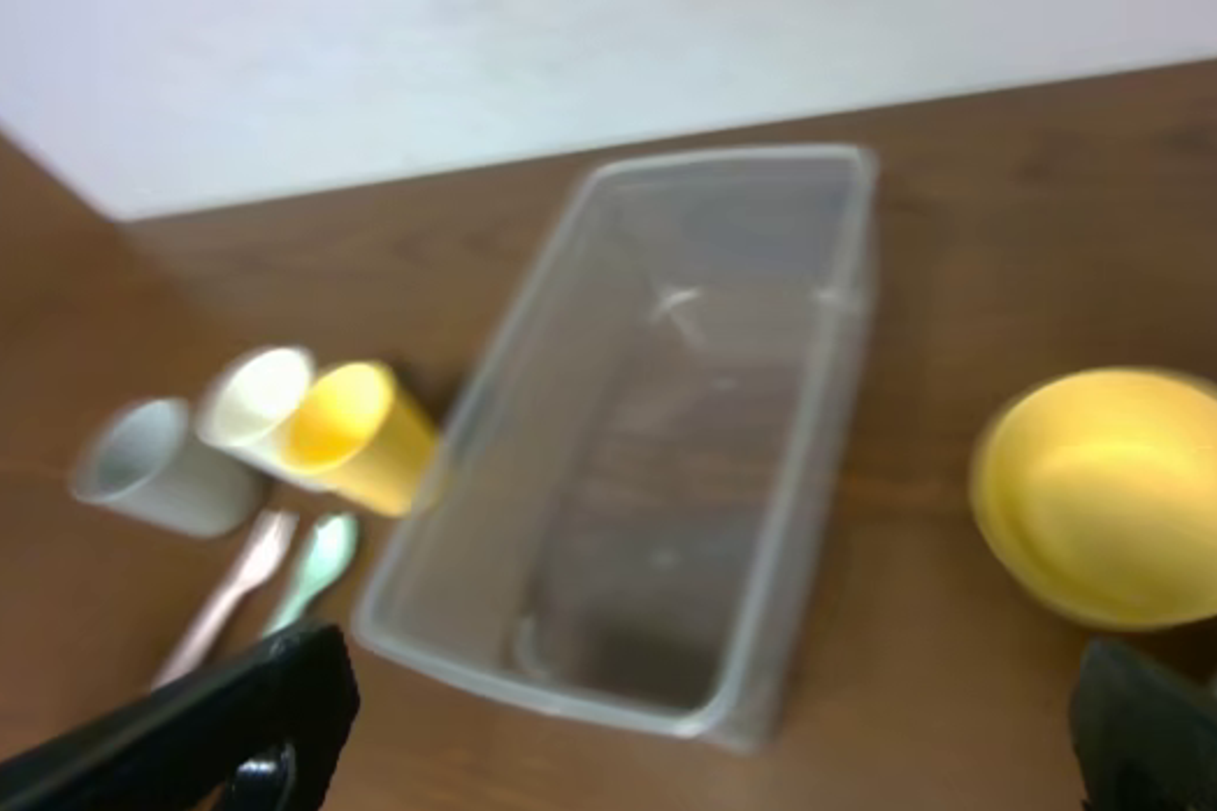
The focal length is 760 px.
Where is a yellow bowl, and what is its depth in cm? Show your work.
Position in the image: (1139, 484)
Endpoints: (1115, 370), (1165, 623)
Size in pixels = sqrt((1165 - 1115)^2 + (623 - 370)^2) = 258 px
Physical size ≈ 11.2 cm
Depth = focal length * physical size / size in pixels = 760 * 11.2 / 258 = 33.0 cm
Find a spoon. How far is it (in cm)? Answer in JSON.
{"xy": [328, 547], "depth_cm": 49.4}
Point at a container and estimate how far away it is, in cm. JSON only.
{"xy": [593, 579], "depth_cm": 42.6}
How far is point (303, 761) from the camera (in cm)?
8.7
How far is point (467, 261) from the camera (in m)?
0.628
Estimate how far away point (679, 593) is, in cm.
40.2
